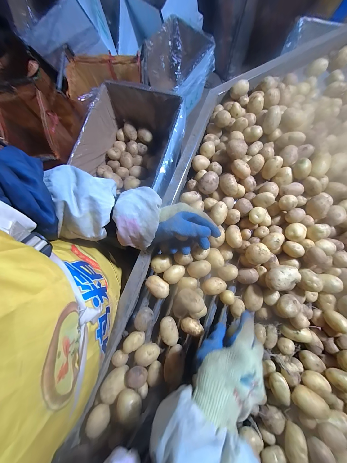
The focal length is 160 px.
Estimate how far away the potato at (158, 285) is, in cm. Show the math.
Endpoints: (146, 279), (167, 295)
Physical size ~ 6.3 cm
Apparent size = sqrt((167 - 146)**2 + (295 - 279)**2) = 26 px
Depth = focal length * physical size / apparent size = 160 * 6.3 / 26 = 38.8 cm
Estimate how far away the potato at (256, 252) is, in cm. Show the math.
Endpoints: (245, 254), (271, 254)
Physical size ~ 5.9 cm
Apparent size = 271 - 245 = 26 px
Depth = focal length * physical size / apparent size = 160 * 5.9 / 26 = 36.3 cm
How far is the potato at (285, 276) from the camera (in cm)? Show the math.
Endpoints: (265, 278), (301, 278)
Physical size ~ 7.8 cm
Apparent size = 301 - 265 = 36 px
Depth = focal length * physical size / apparent size = 160 * 7.8 / 36 = 34.7 cm
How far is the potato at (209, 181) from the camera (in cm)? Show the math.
Endpoints: (208, 171), (208, 195)
Physical size ~ 5.9 cm
Apparent size = 195 - 171 = 24 px
Depth = focal length * physical size / apparent size = 160 * 5.9 / 24 = 39.3 cm
